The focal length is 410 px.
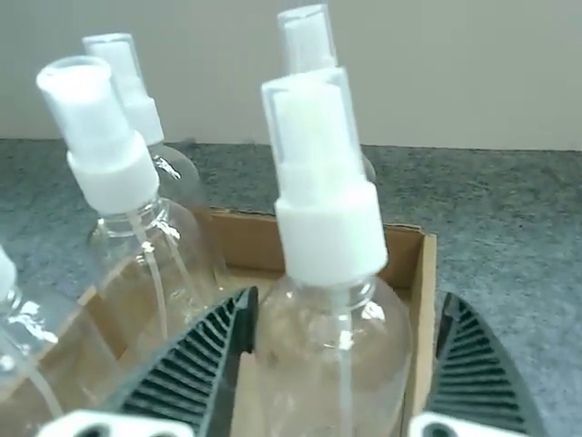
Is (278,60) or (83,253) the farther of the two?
(278,60)

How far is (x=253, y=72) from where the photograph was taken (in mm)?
356

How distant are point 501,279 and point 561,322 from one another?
0.118 feet

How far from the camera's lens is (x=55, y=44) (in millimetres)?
386

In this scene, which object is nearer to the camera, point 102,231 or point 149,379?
point 149,379

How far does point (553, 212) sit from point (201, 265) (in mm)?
233

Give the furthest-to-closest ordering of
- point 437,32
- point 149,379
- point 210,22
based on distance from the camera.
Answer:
point 210,22, point 437,32, point 149,379

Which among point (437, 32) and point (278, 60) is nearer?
point (437, 32)

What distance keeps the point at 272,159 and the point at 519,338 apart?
0.240 meters

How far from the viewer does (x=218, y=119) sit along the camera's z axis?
0.390 meters

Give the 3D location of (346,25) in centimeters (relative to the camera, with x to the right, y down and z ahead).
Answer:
(3.4, -14.8, 31.7)

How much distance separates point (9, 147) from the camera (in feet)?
1.466

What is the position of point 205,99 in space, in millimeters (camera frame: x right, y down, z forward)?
(-89, -111, 382)

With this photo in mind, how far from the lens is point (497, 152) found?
1.098ft

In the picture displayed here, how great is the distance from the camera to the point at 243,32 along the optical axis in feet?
1.110

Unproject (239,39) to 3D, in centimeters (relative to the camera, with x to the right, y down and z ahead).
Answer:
(-5.2, -14.9, 34.3)

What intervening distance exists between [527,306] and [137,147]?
0.651 ft

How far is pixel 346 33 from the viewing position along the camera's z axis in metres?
0.320

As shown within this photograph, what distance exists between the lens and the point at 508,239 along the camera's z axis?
0.251 meters

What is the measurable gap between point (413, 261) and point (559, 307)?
7.6 cm

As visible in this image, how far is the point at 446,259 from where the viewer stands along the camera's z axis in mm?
243

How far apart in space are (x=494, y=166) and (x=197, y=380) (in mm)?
297

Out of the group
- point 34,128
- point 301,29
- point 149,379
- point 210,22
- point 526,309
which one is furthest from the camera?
point 34,128
